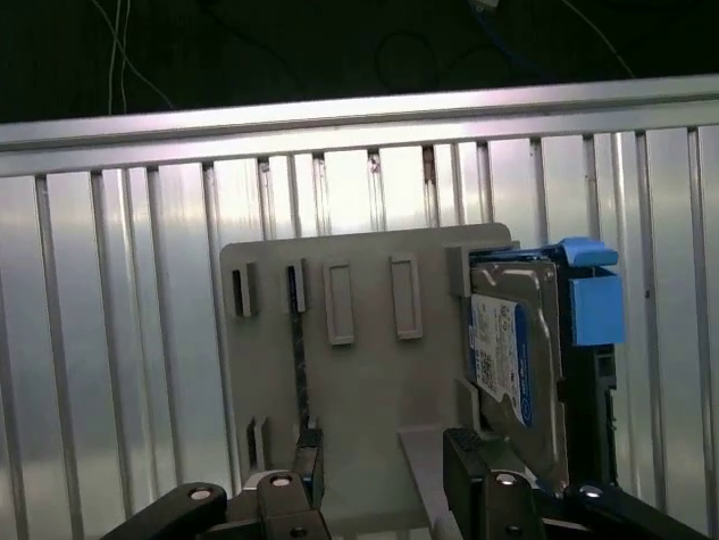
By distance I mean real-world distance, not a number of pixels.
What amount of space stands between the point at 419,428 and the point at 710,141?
0.302m

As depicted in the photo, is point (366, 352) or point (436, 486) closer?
point (436, 486)

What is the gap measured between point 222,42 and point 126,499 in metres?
1.110

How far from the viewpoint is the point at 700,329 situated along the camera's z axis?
339 mm

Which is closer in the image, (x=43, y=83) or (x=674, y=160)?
(x=674, y=160)

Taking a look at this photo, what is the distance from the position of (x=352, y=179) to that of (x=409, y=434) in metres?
0.186

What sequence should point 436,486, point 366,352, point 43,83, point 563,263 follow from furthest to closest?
point 43,83 → point 366,352 → point 436,486 → point 563,263

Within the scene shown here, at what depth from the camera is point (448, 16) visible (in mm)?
1141

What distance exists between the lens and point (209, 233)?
325 mm

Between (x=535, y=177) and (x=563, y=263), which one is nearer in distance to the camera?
(x=563, y=263)

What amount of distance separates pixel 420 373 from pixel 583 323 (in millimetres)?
164

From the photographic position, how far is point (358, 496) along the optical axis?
322 mm

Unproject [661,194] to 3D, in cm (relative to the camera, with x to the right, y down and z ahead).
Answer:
(22.5, -5.6, 33.5)

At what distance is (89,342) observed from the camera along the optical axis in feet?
1.054

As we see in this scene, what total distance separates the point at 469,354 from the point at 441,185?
0.122m

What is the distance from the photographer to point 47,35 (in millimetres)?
1124

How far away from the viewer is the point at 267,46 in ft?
3.720

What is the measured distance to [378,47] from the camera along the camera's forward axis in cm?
113.9

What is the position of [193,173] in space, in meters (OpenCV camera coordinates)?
(-0.119, -0.069, 0.323)

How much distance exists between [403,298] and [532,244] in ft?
0.346

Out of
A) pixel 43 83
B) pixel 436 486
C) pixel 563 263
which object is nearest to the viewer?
pixel 563 263

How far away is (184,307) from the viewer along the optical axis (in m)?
0.324

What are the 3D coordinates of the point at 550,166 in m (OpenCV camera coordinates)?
(0.141, -0.076, 0.332)
